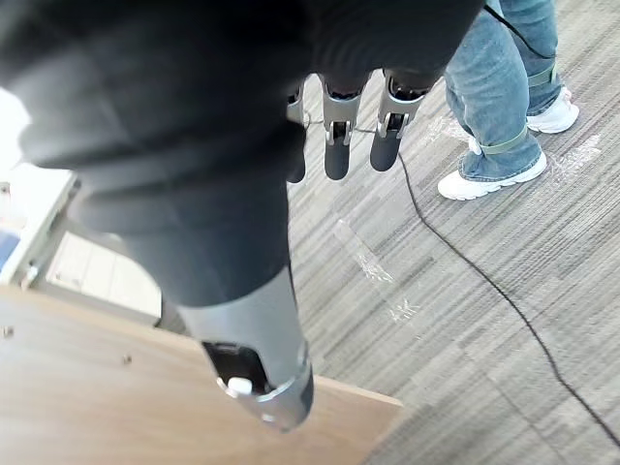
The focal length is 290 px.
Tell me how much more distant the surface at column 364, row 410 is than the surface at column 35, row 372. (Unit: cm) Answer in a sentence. The range offset of the surface at column 364, row 410 beyond the surface at column 35, row 372 is 31.0 cm.
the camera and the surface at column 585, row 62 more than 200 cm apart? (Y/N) N
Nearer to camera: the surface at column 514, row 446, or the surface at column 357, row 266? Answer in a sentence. Between the surface at column 514, row 446 and the surface at column 357, row 266, the one more in the foreground is the surface at column 514, row 446.
